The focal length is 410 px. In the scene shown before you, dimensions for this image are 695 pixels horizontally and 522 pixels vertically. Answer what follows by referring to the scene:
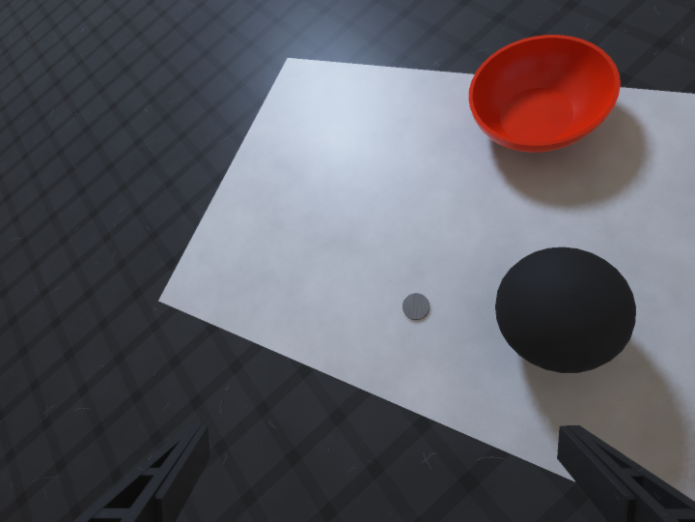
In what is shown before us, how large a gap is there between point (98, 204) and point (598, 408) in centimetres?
49.0

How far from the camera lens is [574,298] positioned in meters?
0.21

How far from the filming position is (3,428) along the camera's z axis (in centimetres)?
37.6

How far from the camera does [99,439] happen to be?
343 millimetres

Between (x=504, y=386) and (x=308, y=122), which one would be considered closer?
(x=504, y=386)

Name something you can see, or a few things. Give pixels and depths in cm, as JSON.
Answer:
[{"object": "ball", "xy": [566, 309], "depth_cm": 20.9}, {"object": "bowl", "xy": [543, 93], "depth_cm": 33.5}, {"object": "coin", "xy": [416, 306], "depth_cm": 30.3}]

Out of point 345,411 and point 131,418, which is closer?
point 345,411

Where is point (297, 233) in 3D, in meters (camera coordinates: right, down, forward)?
(-0.043, -0.024, 0.360)

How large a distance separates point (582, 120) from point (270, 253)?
26.8cm

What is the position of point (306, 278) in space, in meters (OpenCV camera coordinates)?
(-0.034, 0.015, 0.341)

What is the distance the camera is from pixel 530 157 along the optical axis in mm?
322

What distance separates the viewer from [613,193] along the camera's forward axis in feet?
0.96

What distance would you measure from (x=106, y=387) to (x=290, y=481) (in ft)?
0.62

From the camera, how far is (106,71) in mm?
538

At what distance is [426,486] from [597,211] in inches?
8.69

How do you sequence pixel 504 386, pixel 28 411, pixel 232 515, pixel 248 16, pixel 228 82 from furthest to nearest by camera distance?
pixel 248 16
pixel 228 82
pixel 28 411
pixel 232 515
pixel 504 386

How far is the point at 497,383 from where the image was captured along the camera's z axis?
0.27m

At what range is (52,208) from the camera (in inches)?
18.46
